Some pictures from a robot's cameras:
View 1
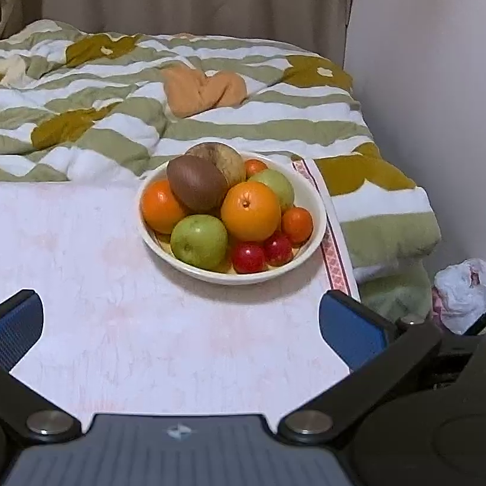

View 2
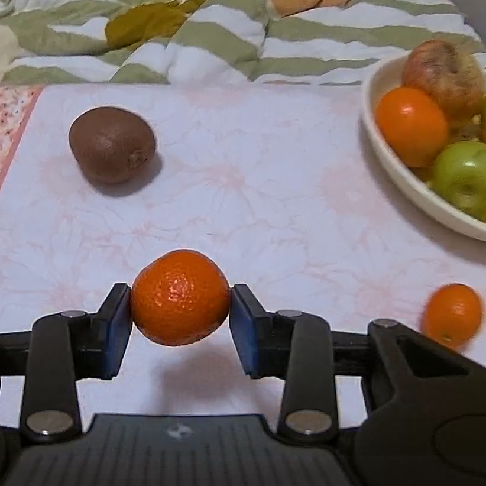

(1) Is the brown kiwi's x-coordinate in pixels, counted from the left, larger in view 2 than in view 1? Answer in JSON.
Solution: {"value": "no"}
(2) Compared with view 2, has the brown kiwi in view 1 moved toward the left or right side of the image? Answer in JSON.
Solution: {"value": "right"}
